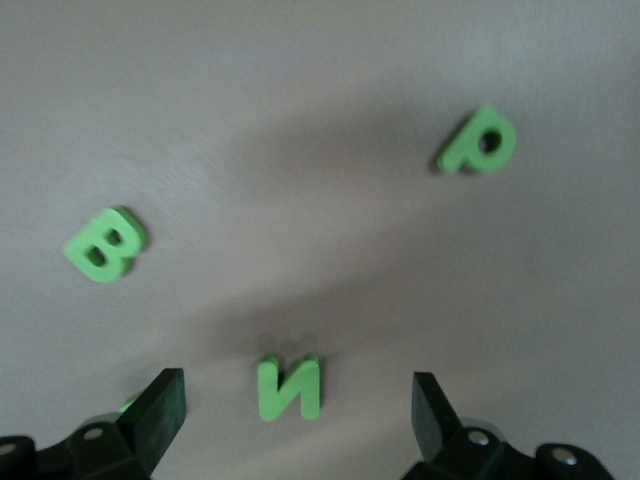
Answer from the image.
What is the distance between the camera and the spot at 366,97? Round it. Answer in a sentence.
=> Seen from the camera, the spot at 366,97 lies at a depth of 17 centimetres.
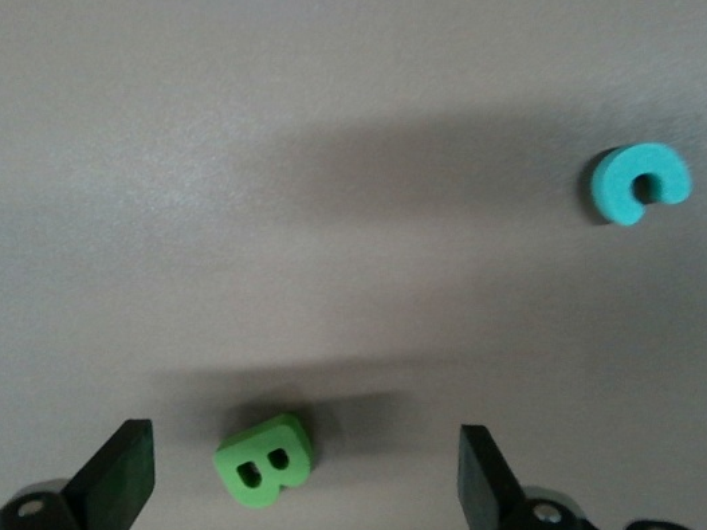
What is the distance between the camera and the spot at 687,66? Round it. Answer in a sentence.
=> Seen from the camera, the spot at 687,66 lies at a depth of 16 centimetres.
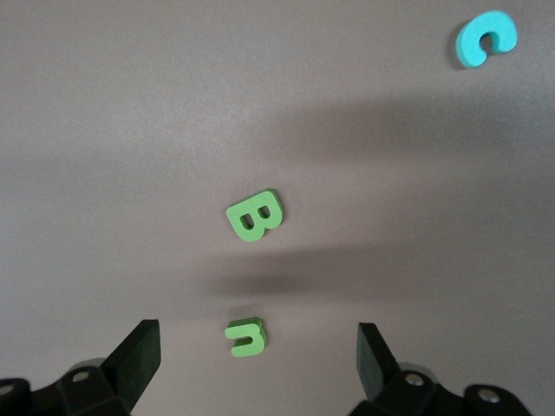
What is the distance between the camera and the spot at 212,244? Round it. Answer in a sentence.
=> Seen from the camera, the spot at 212,244 lies at a depth of 21 centimetres.
